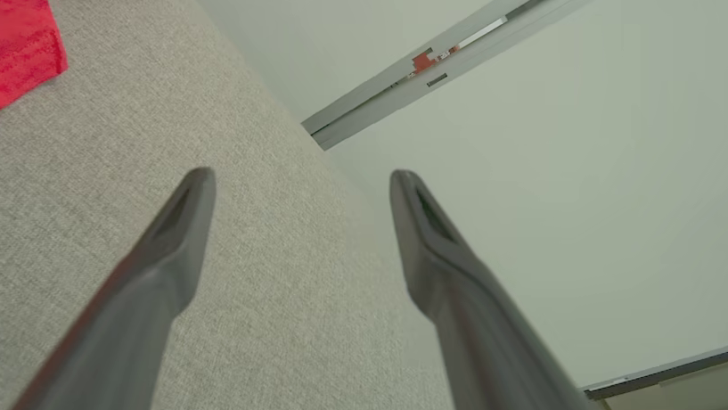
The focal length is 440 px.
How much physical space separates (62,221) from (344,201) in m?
0.302

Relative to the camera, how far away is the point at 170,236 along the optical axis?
8.0cm

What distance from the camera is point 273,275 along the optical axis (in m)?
0.282

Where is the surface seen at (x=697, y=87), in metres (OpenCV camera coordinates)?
(0.534, -0.192, 0.766)

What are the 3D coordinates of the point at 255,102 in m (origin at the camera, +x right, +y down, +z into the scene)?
(-0.096, -0.092, 0.373)

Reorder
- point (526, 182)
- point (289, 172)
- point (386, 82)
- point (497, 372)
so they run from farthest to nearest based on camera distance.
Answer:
1. point (526, 182)
2. point (386, 82)
3. point (289, 172)
4. point (497, 372)

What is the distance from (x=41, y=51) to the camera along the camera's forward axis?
0.174m

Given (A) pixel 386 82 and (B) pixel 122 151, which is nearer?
(B) pixel 122 151

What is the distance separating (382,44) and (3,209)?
0.635 m

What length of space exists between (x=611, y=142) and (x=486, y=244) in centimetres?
30.0

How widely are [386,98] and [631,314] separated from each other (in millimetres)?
787

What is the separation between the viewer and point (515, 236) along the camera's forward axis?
3.164 ft

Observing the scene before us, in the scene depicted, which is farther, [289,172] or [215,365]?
[289,172]

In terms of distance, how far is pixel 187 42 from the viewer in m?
0.315

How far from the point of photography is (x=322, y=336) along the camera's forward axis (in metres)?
0.302

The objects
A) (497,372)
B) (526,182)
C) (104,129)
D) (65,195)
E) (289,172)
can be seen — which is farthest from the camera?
(526,182)

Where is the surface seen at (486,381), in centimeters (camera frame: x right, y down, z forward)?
(1.7, 2.5, 6.9)

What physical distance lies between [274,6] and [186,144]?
1.590ft

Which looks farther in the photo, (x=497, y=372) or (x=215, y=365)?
(x=215, y=365)

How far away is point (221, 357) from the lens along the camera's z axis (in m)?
0.220

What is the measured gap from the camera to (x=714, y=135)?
2.701 ft

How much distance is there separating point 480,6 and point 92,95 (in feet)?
2.020

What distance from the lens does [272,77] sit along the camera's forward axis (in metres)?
0.726
